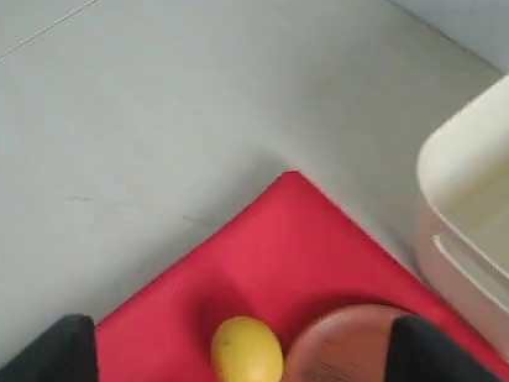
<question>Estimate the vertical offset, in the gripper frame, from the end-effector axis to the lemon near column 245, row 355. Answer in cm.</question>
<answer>21.2 cm down</answer>
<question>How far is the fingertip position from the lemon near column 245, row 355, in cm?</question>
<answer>~36.5 cm</answer>
